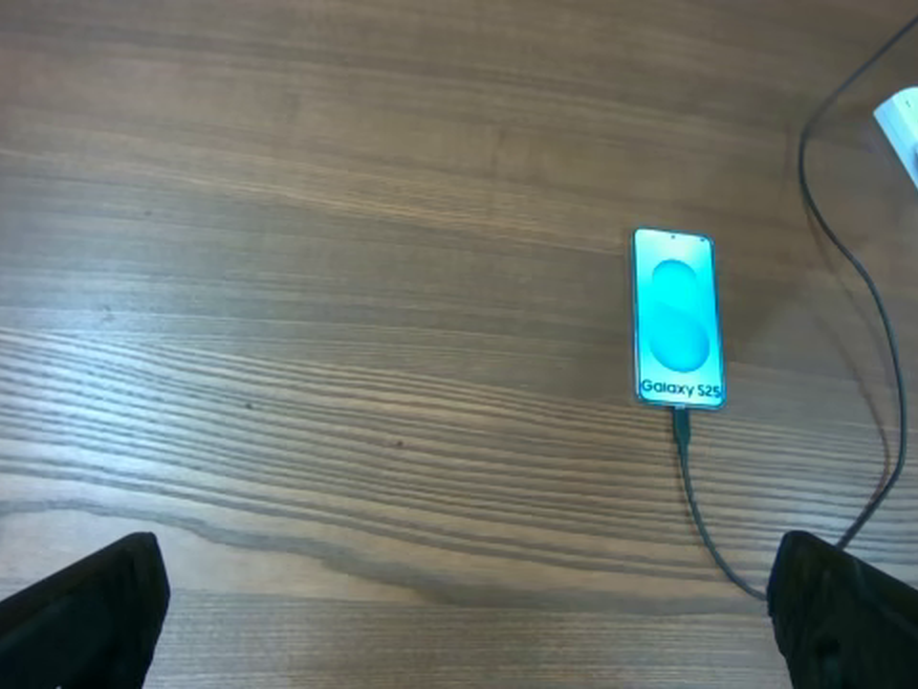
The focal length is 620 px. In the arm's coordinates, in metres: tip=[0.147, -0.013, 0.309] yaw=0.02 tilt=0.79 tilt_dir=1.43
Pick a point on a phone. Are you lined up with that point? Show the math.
Phone: at (681, 360)
Where the gripper would land, going straight down: (385, 554)
Offset right in the picture ≈ 0.218 m
Offset up in the picture ≈ 0.144 m
Picture right, in the arm's axes = (cos(yaw), sin(yaw)) = (cos(0.02), sin(0.02)) = (1.000, 0.020)
Picture up, in the arm's axes = (-sin(yaw), cos(yaw)) = (-0.020, 1.000)
Move = offset right · picture right + offset up · picture up = 0.218 · (1.000, 0.020) + 0.144 · (-0.020, 1.000) = (0.215, 0.148) m
New position = tip + move = (0.147, -0.013) + (0.215, 0.148) = (0.362, 0.135) m
Distance to move = √(0.215² + 0.148²) = 0.261 m
Lined up (within 0.02 m)? 0.261 ≥ 0.02, so no
